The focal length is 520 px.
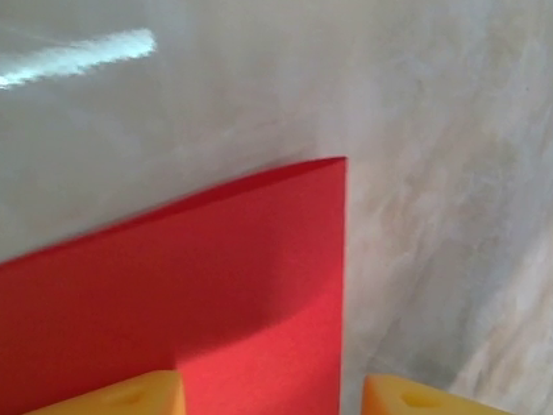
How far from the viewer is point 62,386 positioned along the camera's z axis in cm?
7.6

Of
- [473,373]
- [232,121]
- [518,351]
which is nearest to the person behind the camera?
[232,121]

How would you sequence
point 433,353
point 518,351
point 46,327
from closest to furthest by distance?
point 46,327, point 433,353, point 518,351

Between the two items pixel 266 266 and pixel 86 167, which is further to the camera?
pixel 266 266

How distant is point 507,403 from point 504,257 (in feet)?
0.310

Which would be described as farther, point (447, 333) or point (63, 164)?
point (447, 333)

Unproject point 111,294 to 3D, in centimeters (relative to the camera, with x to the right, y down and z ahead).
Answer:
(-2.5, 1.3, 7.8)

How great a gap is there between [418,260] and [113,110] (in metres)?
0.108

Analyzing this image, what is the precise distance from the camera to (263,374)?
111mm

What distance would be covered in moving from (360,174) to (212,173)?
0.046 m

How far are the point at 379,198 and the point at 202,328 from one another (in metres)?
0.062

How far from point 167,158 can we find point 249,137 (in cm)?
1.8

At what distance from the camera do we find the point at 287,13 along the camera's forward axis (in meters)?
0.097

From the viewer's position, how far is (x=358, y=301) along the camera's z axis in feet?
0.449

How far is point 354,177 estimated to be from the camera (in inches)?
4.86

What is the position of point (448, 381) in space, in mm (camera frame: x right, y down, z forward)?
(65, 65, 195)

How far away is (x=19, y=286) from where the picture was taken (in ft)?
0.224

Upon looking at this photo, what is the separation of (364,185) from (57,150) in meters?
0.076

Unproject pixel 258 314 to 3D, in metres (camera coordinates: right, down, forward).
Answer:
(-0.004, 0.021, 0.104)

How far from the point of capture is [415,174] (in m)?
0.145

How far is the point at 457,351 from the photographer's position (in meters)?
0.195

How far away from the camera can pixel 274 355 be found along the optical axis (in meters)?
0.112

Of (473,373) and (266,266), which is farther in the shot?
(473,373)
